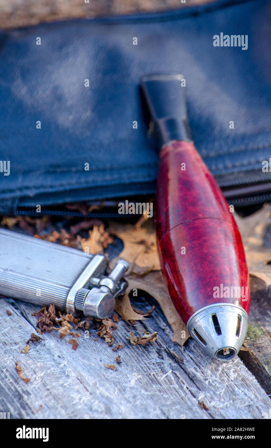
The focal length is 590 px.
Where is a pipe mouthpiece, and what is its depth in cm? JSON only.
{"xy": [167, 105], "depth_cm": 29.2}
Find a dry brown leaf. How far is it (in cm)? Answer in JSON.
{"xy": [163, 301], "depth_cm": 25.3}
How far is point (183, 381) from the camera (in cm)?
22.5
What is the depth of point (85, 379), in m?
0.224
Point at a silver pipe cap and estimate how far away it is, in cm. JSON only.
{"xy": [219, 329], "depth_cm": 21.5}
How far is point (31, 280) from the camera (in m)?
0.246
